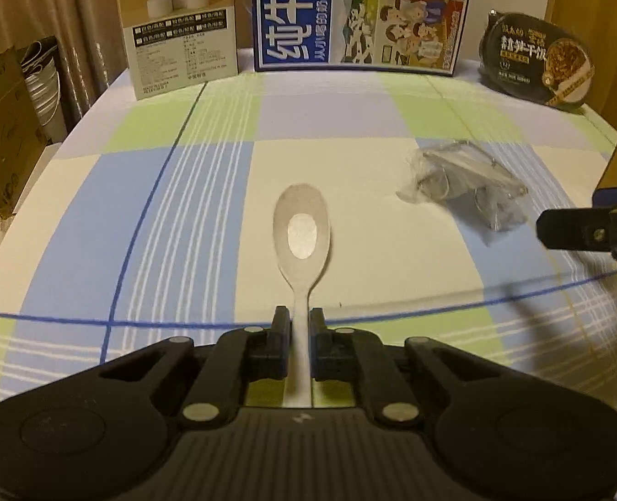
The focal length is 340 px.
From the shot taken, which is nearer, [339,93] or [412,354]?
[412,354]

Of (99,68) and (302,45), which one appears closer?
(302,45)

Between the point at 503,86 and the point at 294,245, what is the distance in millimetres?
403

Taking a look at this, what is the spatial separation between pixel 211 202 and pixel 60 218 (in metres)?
0.125

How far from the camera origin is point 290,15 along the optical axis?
32.9 centimetres

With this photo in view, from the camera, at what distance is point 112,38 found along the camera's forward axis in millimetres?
960

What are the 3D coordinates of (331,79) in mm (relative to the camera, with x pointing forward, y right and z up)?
(373, 28, 204)

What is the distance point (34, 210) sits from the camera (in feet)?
0.708

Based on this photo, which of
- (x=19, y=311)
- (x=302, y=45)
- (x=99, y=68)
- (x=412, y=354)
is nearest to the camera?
(x=412, y=354)

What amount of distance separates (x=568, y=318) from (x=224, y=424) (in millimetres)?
215

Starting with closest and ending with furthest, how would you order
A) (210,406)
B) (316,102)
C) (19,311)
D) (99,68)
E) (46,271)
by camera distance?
(210,406) → (19,311) → (46,271) → (316,102) → (99,68)

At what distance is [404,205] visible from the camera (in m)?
0.231

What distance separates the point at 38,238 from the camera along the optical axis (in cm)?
19.8

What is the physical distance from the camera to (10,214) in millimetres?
643

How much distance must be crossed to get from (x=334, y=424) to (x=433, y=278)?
0.149 m

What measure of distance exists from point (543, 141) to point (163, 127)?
41.1cm

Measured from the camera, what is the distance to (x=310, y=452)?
0.172 ft

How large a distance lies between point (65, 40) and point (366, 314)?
4.698ft

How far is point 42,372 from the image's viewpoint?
0.138 m

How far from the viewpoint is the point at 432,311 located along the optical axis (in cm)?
17.7

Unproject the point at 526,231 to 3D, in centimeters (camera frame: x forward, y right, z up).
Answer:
(21.9, 16.4, 1.2)

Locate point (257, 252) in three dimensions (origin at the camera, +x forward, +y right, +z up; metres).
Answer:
(0.200, -0.030, -0.001)

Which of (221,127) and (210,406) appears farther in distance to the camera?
(221,127)
